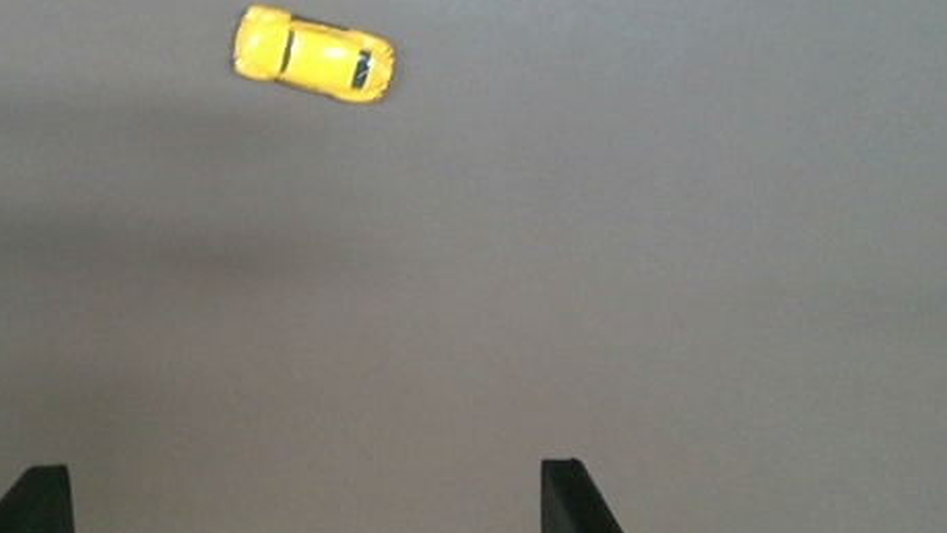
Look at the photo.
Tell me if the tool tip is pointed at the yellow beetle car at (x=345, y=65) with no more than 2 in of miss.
nope
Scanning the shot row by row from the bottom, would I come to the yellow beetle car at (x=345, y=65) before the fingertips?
nope
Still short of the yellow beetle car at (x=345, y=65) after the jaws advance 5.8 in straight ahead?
yep
